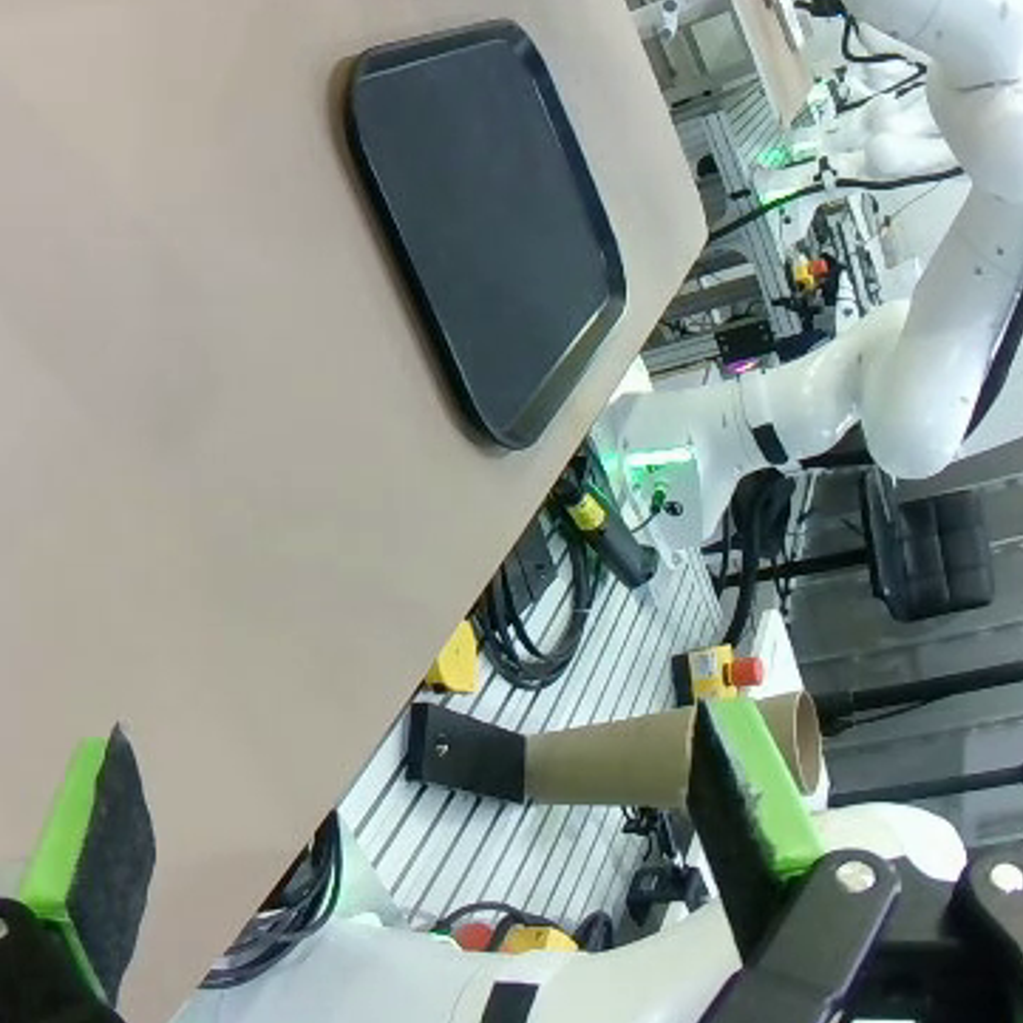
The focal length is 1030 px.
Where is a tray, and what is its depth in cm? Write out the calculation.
Position in the image: (485, 216)
Endpoints: (417, 39), (568, 394)
Apparent size = sqrt((568 - 417)^2 + (394 - 39)^2) = 386 px
True size ≈ 26.5 cm
Distance = focal length * true size / apparent size = 1030 * 26.5 / 386 = 70.7 cm
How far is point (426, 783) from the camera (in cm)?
71.1
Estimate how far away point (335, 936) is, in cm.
54.3
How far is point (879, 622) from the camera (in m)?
3.982
